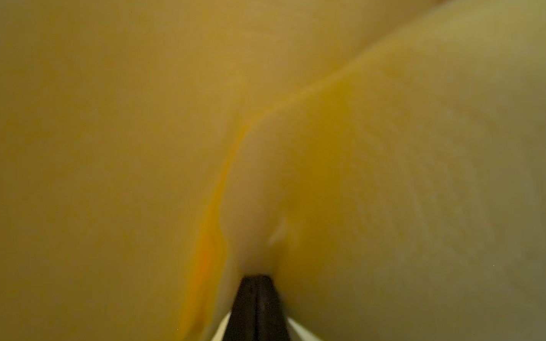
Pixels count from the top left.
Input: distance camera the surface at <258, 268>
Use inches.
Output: Roughly 4.1 inches from the viewpoint.
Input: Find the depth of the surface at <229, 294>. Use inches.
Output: Estimated at 4.5 inches.
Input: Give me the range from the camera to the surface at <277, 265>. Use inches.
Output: Roughly 4.1 inches.
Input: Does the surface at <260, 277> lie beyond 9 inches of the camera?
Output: no
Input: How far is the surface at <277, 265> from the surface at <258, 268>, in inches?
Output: Approximately 0.3 inches.
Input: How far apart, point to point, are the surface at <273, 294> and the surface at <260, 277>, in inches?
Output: About 0.6 inches, straight-line.
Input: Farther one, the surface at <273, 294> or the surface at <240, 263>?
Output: The surface at <240, 263> lies farther out.
